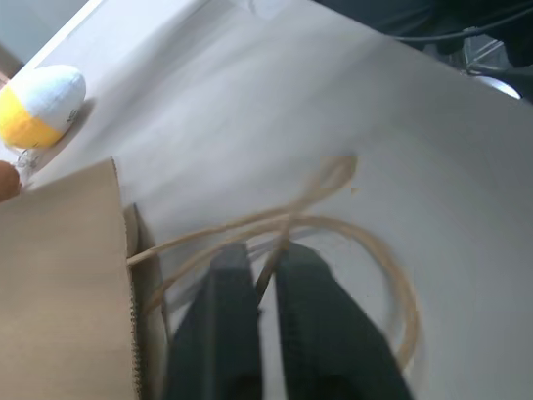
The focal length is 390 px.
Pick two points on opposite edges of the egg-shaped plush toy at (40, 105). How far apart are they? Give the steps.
Real size ≈ 7.6 cm
Edges: (40, 68), (40, 147)
Size in pixels = 147 - 68 = 79 px
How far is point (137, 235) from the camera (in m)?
0.206
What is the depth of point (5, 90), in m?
0.350
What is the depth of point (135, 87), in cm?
31.9
